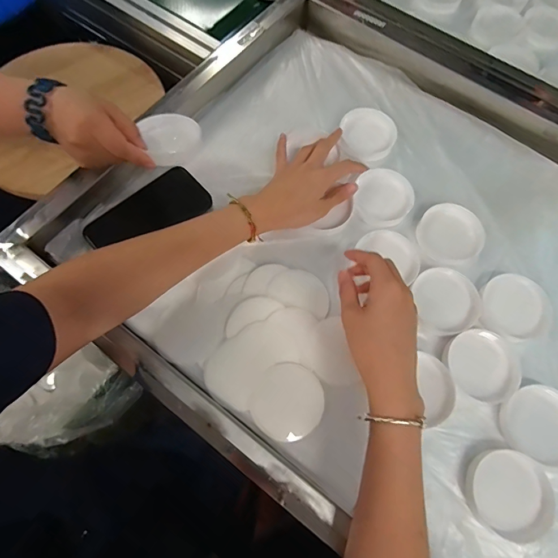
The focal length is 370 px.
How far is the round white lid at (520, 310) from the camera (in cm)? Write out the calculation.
Edges: (481, 308), (551, 308)
True span ≈ 7.9 cm
Span in pixels = 551 - 481 = 70 px
Depth = focal length × true span / span in pixels = 370 × 7.9 / 70 = 41.8 cm
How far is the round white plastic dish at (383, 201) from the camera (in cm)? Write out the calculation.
Edges: (353, 198), (414, 198)
True span ≈ 7.9 cm
Span in pixels = 414 - 353 = 61 px
Depth = focal length × true span / span in pixels = 370 × 7.9 / 61 = 47.9 cm
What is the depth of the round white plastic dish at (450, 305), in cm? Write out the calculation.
Edges: (414, 301), (480, 301)
True span ≈ 7.7 cm
Span in pixels = 480 - 414 = 66 px
Depth = focal length × true span / span in pixels = 370 × 7.7 / 66 = 43.2 cm
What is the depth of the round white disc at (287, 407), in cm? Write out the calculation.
Edges: (287, 363), (287, 442)
True span ≈ 8.3 cm
Span in pixels = 442 - 363 = 79 px
Depth = focal length × true span / span in pixels = 370 × 8.3 / 79 = 38.9 cm
